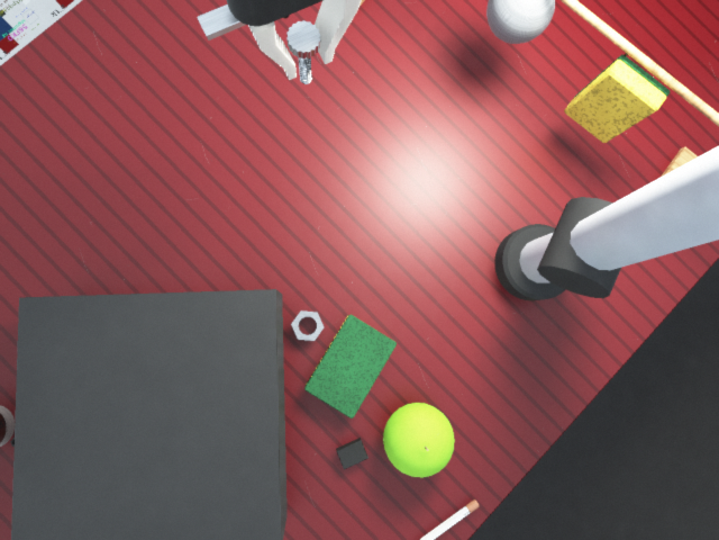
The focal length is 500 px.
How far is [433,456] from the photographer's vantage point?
0.505 meters

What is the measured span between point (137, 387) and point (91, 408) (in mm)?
45

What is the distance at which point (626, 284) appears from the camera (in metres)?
0.612

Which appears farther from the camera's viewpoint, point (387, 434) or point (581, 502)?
point (581, 502)

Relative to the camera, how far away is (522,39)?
0.507 metres

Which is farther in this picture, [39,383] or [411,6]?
[411,6]

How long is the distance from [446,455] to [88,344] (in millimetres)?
369

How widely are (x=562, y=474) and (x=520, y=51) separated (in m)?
0.838

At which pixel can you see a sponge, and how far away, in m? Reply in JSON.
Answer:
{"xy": [349, 366], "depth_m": 0.548}

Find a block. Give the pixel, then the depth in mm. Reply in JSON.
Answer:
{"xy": [352, 453], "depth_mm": 550}

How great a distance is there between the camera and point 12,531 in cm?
45.2

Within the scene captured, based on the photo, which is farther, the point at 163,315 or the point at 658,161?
the point at 658,161

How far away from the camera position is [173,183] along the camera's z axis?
1.906 feet

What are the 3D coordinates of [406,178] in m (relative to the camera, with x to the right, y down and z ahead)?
(0.056, -0.111, 0.604)

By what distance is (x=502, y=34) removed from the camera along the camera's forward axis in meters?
0.507

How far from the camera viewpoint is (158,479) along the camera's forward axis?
466mm

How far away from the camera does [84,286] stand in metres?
0.561

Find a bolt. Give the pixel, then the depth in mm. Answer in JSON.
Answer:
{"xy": [303, 46], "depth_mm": 354}

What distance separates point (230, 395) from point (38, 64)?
451mm

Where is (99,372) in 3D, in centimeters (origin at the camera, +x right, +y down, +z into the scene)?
(-24.6, 9.7, 47.2)
